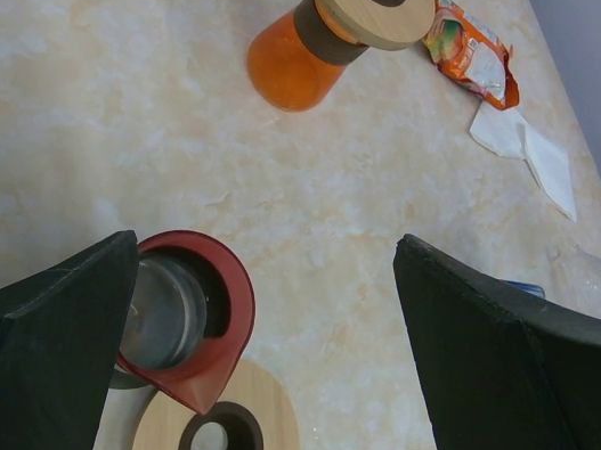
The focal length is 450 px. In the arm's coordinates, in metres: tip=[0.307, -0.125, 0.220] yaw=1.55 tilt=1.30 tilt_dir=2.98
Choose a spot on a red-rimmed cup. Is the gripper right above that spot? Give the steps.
Red-rimmed cup: pixel (194, 382)
Going straight down, the gripper lands at: (137, 313)
Error right in the picture ≈ 0.010 m
Error up in the picture ≈ -0.044 m
Picture right, in the arm's axes = (cos(yaw), sin(yaw)) = (cos(1.55), sin(1.55)) = (0.021, 1.000)
Picture up, in the arm's axes = (-sin(yaw), cos(yaw)) = (-1.000, 0.021)
Move = error right * picture right + error up * picture up = 0.010 * (0.021, 1.000) + (-0.044) * (-1.000, 0.021) = (0.044, 0.009) m
New position = tip + move = (0.307, -0.125) + (0.044, 0.009) = (0.351, -0.116) m
Length of the move = sqrt(0.044^2 + 0.009^2) = 0.045 m
Lined up (within 0.02 m)? 0.045 >= 0.02, so no
